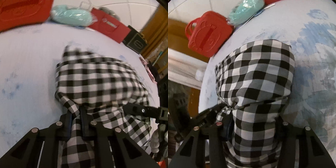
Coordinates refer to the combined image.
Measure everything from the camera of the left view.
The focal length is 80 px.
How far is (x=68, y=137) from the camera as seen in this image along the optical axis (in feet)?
0.209

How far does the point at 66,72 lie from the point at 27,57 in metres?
0.134

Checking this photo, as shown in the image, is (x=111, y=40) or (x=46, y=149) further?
(x=111, y=40)

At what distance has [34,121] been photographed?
0.110 metres

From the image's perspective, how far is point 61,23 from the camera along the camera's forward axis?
338 mm

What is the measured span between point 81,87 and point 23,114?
11.8 centimetres

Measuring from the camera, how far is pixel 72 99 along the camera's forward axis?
0.120 m

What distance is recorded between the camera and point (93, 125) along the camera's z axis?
77 mm

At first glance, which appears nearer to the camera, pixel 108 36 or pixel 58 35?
pixel 58 35

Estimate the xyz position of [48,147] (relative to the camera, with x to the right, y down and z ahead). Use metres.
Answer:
(-0.026, 0.050, 0.044)

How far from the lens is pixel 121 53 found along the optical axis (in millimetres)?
419

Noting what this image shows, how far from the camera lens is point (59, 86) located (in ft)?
0.412

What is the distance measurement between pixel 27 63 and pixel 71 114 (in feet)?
0.540

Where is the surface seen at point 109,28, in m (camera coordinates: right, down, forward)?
(0.190, -0.398, 0.447)

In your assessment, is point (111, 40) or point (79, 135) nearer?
point (79, 135)

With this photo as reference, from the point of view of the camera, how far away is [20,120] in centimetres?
9.7

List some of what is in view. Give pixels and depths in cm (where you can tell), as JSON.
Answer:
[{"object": "red paper bag", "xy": [110, 28], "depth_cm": 44.8}, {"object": "red hard case", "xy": [18, 11]}, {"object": "pale floral sheet", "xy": [18, 64], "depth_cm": 14.7}, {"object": "dark box", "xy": [135, 42], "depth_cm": 55.8}, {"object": "black-and-white checked garment", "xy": [96, 80]}]

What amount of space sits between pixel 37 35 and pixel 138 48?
854mm
